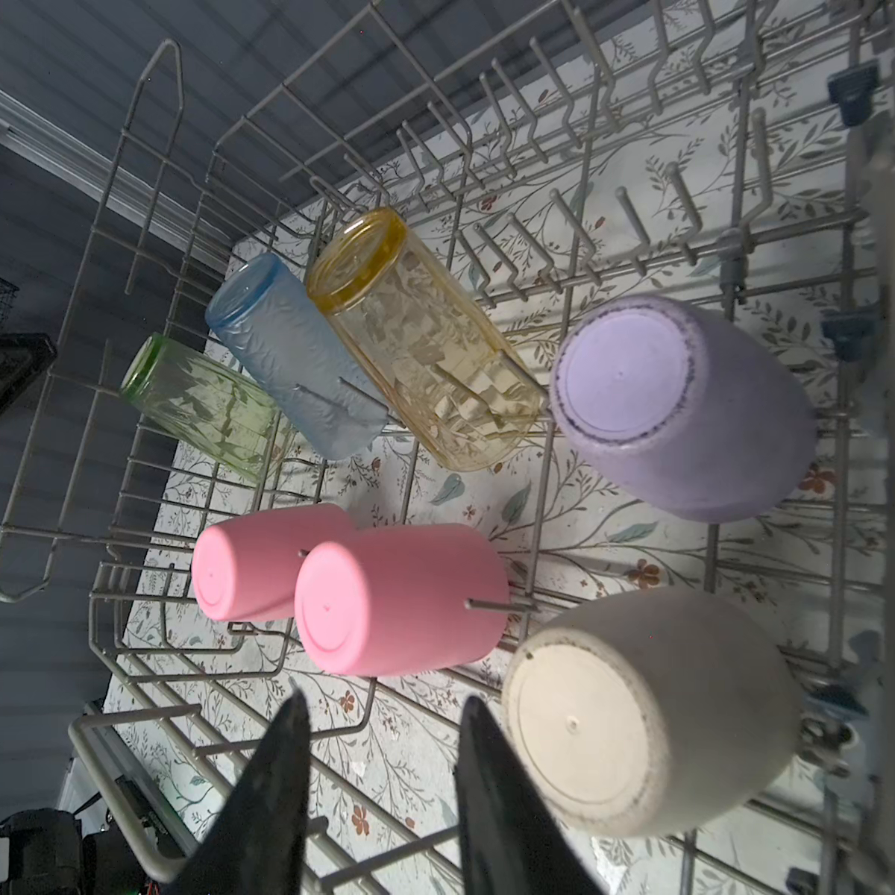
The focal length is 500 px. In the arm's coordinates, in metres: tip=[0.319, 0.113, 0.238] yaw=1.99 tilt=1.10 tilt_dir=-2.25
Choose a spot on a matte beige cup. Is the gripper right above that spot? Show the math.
Matte beige cup: pixel (654, 714)
Going straight down, the gripper lands at: (573, 717)
Offset right in the image ~ 0.023 m
Offset up in the image ~ 0.002 m
Image right, in the arm's axes = (cos(yaw), sin(yaw)) = (cos(1.99), sin(1.99)) = (-0.407, 0.913)
Image up, in the arm's axes = (-sin(yaw), cos(yaw)) = (-0.913, -0.407)
Move = offset right * image right + offset up * image up = 0.023 * (-0.407, 0.913) + 0.002 * (-0.913, -0.407) = (-0.011, 0.020) m
Goal = tip + move = (0.319, 0.113) + (-0.011, 0.020) = (0.308, 0.133) m
Length of the move = sqrt((-0.011)**2 + 0.020**2) = 0.023 m
Lined up (within 0.02 m)? 0.023 >= 0.02, so no
